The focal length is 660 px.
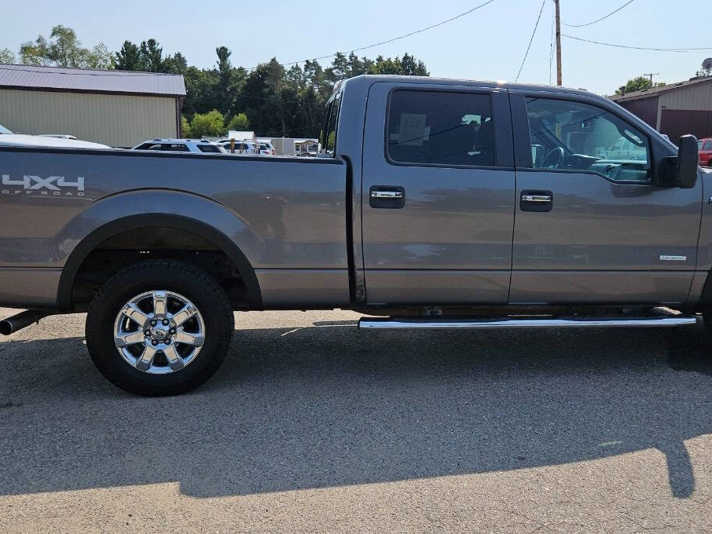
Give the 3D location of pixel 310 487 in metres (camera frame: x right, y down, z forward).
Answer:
(-0.21, 1.06, 3.22)

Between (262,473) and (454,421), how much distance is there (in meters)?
1.22

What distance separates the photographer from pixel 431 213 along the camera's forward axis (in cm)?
441

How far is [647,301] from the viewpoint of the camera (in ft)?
15.7

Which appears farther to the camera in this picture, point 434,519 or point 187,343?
point 187,343

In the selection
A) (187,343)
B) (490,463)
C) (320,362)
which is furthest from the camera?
(320,362)

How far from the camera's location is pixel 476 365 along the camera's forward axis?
5.00m

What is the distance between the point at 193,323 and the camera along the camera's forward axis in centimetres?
433

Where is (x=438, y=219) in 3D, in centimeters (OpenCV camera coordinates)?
(55, -32, 442)

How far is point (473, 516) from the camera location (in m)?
2.95

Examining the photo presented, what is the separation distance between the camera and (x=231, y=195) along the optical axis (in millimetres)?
4245

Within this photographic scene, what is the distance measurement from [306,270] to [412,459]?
1.49 meters

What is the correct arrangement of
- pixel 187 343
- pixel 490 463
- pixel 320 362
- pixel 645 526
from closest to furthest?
pixel 645 526
pixel 490 463
pixel 187 343
pixel 320 362

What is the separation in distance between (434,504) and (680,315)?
9.77ft

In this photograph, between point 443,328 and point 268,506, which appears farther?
point 443,328

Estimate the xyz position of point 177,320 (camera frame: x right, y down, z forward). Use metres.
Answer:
(-1.13, 0.34, 4.29)

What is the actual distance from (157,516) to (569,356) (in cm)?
342

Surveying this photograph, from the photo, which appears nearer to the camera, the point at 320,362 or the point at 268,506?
the point at 268,506

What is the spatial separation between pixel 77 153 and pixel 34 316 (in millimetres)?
1168

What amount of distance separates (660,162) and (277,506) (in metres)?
3.44

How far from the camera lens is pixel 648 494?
3118mm

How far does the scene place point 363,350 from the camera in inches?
215

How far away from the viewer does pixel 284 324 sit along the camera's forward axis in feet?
20.6
